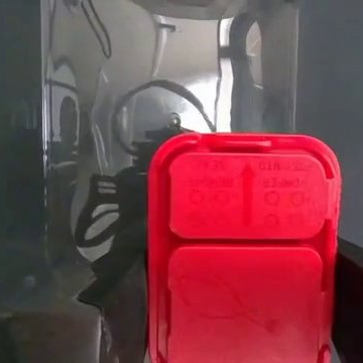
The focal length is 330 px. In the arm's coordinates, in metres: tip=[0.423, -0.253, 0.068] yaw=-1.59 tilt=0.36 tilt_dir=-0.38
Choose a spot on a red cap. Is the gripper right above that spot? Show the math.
Red cap: pixel (242, 253)
Spot straight below the gripper: (233, 241)
Error right in the picture: about -0.006 m, after correcting for the viewing angle (in raw pixels, the point is right of the landing spot)
Error up in the picture: about 0.005 m, after correcting for the viewing angle (in raw pixels, the point is below the landing spot)
Picture right, in the arm's axes = (cos(yaw), sin(yaw)) = (cos(-1.59), sin(-1.59)) = (-0.019, -1.000)
Picture up, in the arm's axes = (-sin(yaw), cos(yaw)) = (1.000, -0.019)
Move = error right * picture right + error up * picture up = -0.006 * (-0.019, -1.000) + 0.005 * (1.000, -0.019) = (0.005, 0.006) m
Goal = tip + move = (0.423, -0.253) + (0.005, 0.006) = (0.428, -0.247) m
Distance to move = sqrt(0.005^2 + 0.006^2) = 0.008 m
Lined up (within 0.02 m)? 0.008 < 0.02, so yes
